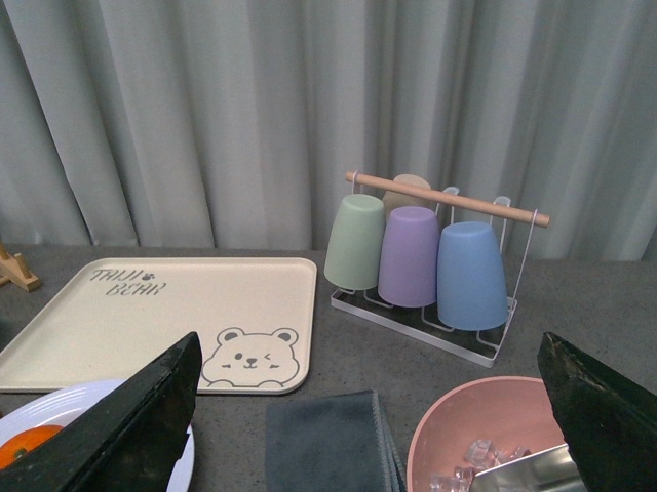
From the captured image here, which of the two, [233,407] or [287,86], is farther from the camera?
[287,86]

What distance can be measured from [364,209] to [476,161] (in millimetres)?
278

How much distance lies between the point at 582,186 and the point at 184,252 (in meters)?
0.67

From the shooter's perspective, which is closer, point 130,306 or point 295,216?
point 130,306

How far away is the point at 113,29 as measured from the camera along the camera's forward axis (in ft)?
1.75

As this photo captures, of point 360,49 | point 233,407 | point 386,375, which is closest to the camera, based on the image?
point 233,407

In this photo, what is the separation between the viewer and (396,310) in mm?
552

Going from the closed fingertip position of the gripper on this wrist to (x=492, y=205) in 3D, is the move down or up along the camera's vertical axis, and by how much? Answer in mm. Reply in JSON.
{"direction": "up", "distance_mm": 74}

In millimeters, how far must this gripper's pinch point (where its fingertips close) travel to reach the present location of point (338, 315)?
471

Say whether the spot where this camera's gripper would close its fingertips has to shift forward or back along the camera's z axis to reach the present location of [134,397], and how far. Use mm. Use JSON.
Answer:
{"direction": "back", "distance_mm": 25}

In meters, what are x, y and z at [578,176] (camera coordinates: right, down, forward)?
(0.390, -0.116, 0.634)

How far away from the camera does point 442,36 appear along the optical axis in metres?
0.56

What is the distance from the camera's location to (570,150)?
0.62m

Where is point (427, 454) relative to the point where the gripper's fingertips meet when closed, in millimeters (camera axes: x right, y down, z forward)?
(66, 130, 204)

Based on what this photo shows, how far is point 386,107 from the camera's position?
2.084 feet

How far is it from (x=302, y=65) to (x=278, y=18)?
6.7cm

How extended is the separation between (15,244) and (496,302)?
825 millimetres

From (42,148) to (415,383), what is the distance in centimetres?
66.0

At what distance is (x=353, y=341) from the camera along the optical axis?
0.52 m

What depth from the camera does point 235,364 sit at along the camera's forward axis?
1.591 ft

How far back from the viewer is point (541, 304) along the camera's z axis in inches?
23.02

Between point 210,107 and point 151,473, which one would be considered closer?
point 151,473

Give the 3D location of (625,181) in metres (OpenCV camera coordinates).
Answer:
(0.476, -0.111, 0.650)

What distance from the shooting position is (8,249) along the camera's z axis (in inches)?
29.16

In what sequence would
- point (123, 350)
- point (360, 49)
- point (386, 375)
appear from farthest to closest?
point (360, 49)
point (123, 350)
point (386, 375)

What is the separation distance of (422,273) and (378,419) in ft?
0.54

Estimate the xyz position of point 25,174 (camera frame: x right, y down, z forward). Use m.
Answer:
(-0.498, -0.125, 0.663)
